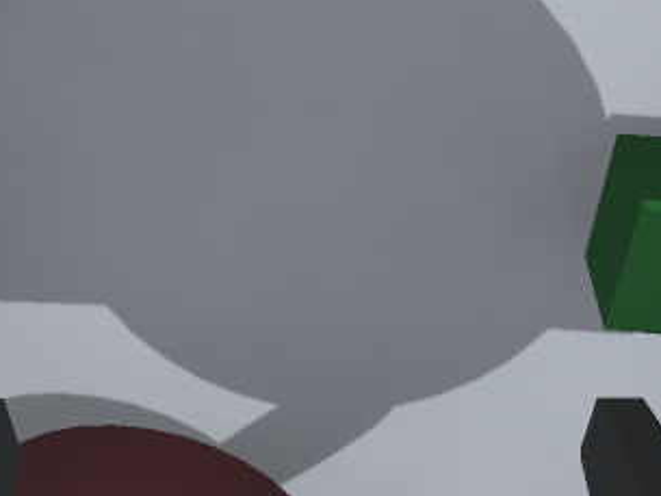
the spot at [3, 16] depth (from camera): 126 millimeters
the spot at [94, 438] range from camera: 168 millimeters
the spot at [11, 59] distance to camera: 129 millimeters
